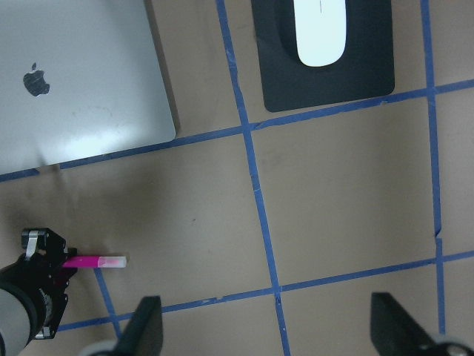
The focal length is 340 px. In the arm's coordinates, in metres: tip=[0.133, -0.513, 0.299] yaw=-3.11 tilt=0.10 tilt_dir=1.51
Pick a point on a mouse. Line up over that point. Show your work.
Mouse: at (320, 18)
Going straight down, the gripper lands at: (250, 177)
Offset right in the picture: about 0.082 m
Offset up in the picture: about 0.191 m
Picture right, in the arm's axes = (cos(yaw), sin(yaw)) = (cos(-3.11), sin(-3.11)) = (-1.000, -0.032)
Picture up, in the arm's axes = (-sin(yaw), cos(yaw)) = (0.032, -1.000)
Move = offset right * picture right + offset up * picture up = 0.082 * (-1.000, -0.032) + 0.191 * (0.032, -1.000) = (-0.076, -0.194) m
Goal = tip + move = (0.133, -0.513) + (-0.076, -0.194) = (0.057, -0.707) m
Length of the move = sqrt((-0.076)^2 + (-0.194)^2) = 0.208 m
Already lined up (within 0.02 m)? 0.208 >= 0.02, so no
